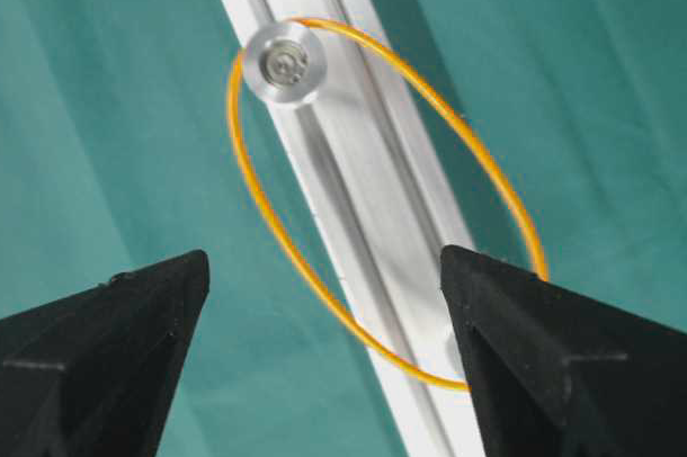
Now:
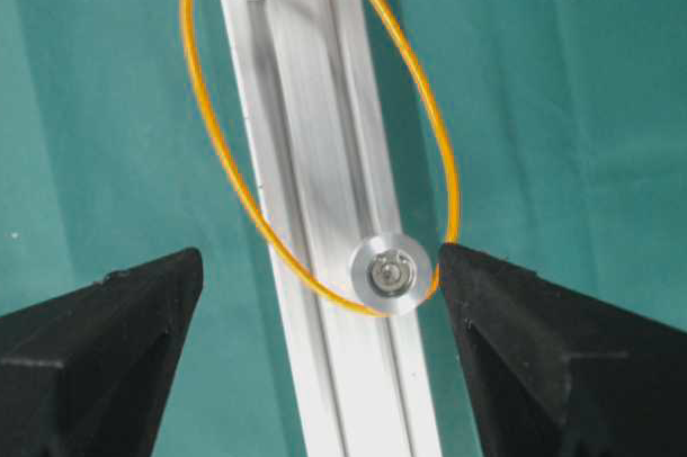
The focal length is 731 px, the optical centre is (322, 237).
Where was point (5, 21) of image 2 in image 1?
[77, 172]
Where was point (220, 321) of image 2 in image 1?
[332, 411]
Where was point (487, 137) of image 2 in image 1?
[561, 174]
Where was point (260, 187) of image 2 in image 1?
[343, 279]
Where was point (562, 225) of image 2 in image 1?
[662, 246]
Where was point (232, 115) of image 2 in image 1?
[302, 210]
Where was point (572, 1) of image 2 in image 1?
[620, 16]
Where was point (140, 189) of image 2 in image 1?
[230, 300]
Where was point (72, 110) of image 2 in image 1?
[153, 240]
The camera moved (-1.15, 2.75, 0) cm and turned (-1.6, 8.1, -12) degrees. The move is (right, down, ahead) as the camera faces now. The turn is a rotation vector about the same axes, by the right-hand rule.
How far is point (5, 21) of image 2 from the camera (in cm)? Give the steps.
Match in image 1: (77, 172)
Lens distortion: small
With the camera's turn undone = (77, 172) rotated by (1.6, -8.1, 12) degrees = (-22, 83)
Shift in y = 83 - 21 = 62 px
Pixels from centre = 83 - 237 = -154 px
Depth = (focal length * move down - pixels from centre * move ahead) / shift = (731 * 2.75 - (-154) * 0) / 62 = (2010.25 - 0) / 62 = 2010.25 / 62 = 32.4 cm
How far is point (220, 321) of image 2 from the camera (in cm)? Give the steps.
Match in image 1: (332, 411)
Lens distortion: small
With the camera's turn undone = (332, 411) rotated by (1.6, -8.1, 12) degrees = (195, 379)
Shift in y = 379 - 321 = 58 px
Pixels from centre = 379 - 237 = 142 px
Depth = (focal length * move down - pixels from centre * move ahead) / shift = (731 * 2.75 - 142 * 0) / 58 = (2010.25 - 0) / 58 = 2010.25 / 58 = 34.7 cm
